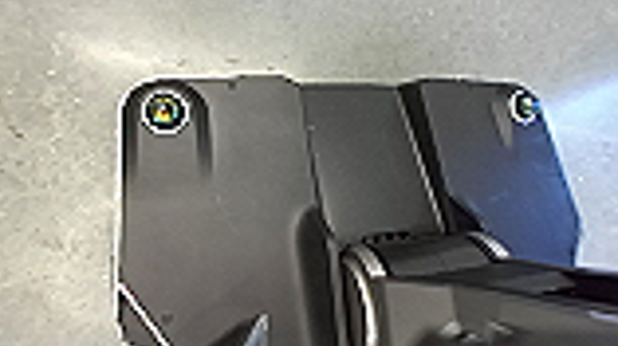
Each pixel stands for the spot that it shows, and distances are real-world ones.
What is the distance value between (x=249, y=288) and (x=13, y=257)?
1.681 ft

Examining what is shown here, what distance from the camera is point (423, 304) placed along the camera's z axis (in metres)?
0.298

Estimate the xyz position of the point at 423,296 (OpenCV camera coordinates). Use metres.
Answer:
(0.096, 0.104, 0.298)

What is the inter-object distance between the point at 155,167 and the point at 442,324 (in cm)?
34.0

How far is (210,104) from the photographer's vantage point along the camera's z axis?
0.455 meters

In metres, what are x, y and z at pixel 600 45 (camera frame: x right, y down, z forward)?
(0.906, -0.399, 1.096)

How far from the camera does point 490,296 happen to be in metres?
0.241

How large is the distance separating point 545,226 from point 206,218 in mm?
492

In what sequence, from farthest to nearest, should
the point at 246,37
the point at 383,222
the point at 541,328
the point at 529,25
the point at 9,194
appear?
the point at 529,25 → the point at 246,37 → the point at 9,194 → the point at 383,222 → the point at 541,328

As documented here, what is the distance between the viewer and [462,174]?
1.705ft

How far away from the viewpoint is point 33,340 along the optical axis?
631mm

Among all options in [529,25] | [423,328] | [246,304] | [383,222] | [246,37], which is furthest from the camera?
[529,25]

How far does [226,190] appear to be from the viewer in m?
0.429

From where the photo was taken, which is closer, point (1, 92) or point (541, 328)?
point (541, 328)

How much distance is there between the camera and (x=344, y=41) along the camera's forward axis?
2.832ft

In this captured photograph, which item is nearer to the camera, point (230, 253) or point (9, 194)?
point (230, 253)

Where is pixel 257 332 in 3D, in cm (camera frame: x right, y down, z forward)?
(-1.5, 4.8, 10.8)

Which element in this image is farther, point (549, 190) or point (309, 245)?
point (549, 190)

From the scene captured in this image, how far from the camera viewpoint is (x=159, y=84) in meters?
0.440

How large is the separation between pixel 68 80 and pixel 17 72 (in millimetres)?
84

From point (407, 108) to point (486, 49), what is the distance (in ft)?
1.899

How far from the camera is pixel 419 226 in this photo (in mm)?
507

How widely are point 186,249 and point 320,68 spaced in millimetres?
569
